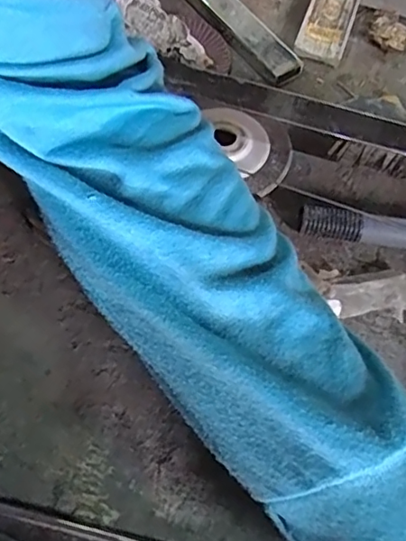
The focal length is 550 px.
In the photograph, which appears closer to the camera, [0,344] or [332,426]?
[332,426]

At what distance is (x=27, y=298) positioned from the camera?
0.320m

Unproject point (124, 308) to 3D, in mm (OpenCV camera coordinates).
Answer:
(-35, 17, 245)

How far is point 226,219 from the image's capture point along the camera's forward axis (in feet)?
0.758

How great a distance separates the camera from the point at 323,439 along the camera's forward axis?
0.191 m

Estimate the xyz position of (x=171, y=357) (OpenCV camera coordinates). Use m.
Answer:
(-0.013, 0.036, 0.232)

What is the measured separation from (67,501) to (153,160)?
0.172 meters

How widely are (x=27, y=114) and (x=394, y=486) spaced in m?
0.198

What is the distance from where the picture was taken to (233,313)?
0.710ft

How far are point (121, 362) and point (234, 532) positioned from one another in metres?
0.101

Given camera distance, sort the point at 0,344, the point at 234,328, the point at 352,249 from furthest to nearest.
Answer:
the point at 352,249 → the point at 0,344 → the point at 234,328

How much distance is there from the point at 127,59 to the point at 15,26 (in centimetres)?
5.2

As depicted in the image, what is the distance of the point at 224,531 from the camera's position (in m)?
0.276

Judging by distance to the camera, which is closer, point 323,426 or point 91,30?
point 323,426

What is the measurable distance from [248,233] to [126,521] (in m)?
0.154

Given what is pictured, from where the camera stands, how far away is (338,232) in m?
0.337

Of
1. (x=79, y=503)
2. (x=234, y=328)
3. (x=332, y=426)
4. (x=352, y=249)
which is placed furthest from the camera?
(x=352, y=249)

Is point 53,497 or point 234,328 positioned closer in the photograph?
point 234,328

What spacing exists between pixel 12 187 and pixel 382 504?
274 millimetres

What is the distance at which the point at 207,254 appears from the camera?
216 mm

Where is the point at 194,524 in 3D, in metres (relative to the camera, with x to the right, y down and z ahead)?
(-0.004, 0.123, 0.276)

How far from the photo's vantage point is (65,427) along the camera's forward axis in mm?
290

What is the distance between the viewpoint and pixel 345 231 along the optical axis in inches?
13.24
